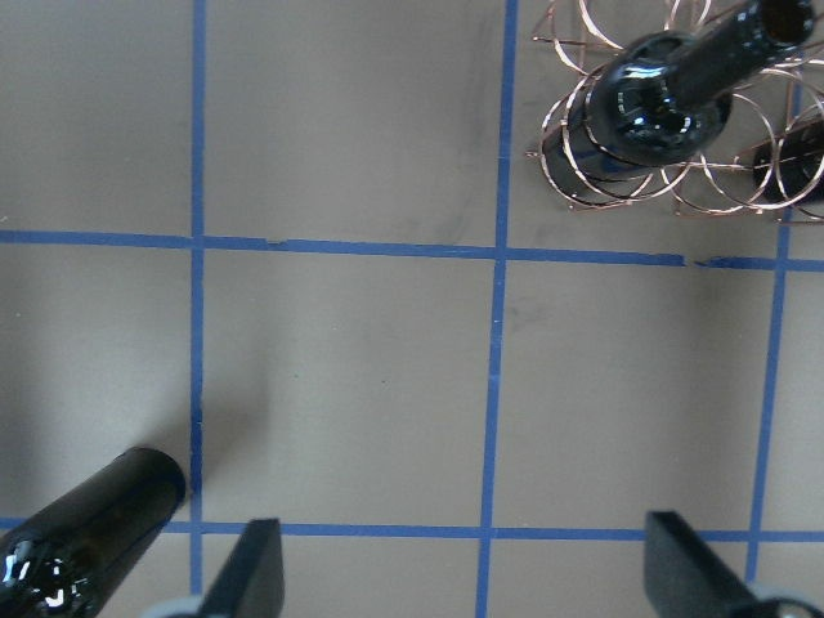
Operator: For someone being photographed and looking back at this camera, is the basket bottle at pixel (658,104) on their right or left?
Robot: Left
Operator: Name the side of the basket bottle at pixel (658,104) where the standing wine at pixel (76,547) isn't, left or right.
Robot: Right
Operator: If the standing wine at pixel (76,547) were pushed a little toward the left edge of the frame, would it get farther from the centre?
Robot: Yes
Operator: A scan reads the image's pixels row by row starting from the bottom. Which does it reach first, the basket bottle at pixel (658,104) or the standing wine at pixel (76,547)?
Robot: The standing wine
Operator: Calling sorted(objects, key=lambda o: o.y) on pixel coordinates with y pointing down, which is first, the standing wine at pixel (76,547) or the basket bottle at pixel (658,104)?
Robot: The basket bottle
